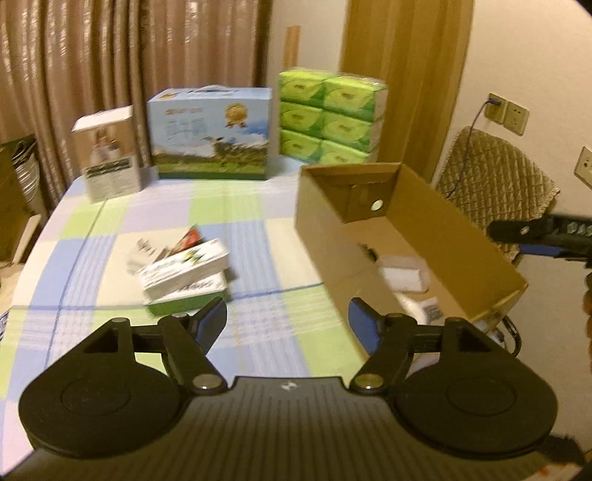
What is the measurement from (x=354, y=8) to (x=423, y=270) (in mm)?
662

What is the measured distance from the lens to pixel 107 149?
46.9 centimetres

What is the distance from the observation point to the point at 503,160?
631 millimetres

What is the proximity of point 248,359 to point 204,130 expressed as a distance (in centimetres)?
46.9

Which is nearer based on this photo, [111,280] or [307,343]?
[307,343]

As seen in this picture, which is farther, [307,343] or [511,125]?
[511,125]

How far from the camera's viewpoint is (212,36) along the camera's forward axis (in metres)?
1.090

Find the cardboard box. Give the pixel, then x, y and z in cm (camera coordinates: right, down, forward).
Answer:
(477, 237), at (28.3, 0.2, 34.6)

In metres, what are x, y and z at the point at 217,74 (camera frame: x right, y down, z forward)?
(-0.377, -0.845, 1.241)

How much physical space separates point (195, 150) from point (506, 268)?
2.072ft

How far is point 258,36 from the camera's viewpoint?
114.3 centimetres

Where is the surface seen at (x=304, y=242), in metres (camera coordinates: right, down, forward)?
(0.027, 0.010, 0.473)

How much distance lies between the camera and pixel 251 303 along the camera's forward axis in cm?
38.2

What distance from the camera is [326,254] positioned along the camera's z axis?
384mm

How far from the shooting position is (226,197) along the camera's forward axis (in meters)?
0.580

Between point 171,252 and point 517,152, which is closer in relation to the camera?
point 171,252

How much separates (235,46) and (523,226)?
1475 millimetres

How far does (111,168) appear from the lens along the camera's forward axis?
1.633ft
